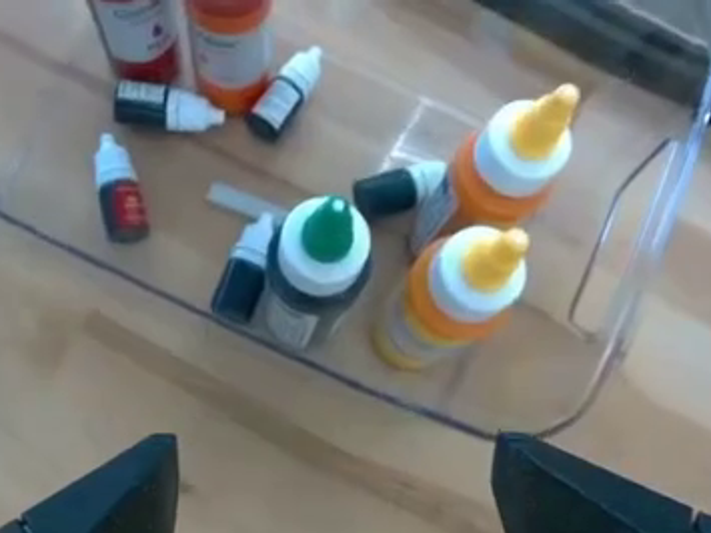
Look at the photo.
Q1. As the wrist camera sees it, which direction, right or left, brings the gripper toward contact with the small red-labelled bottle at (125,219)?
A1. left

Q2. Is a small leftward camera yaw a good way to centre the small red-labelled bottle at (125,219)?
A2. yes

